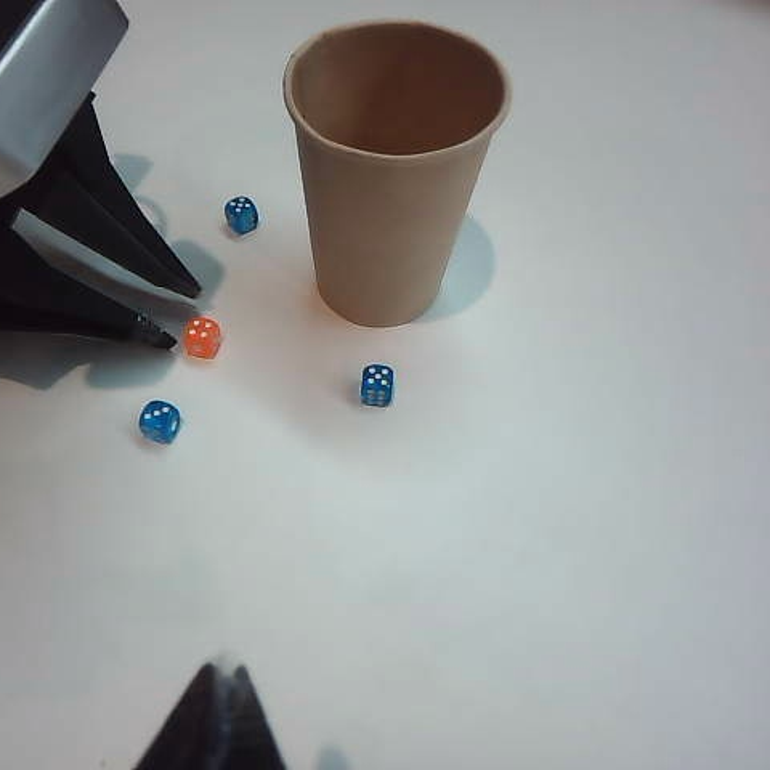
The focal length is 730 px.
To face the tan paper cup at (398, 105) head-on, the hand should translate 45 millimeters to the right and 26 millimeters up.
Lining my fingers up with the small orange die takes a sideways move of 30 millimeters to the left.
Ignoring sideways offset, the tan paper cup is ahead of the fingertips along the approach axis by 230 millimeters.
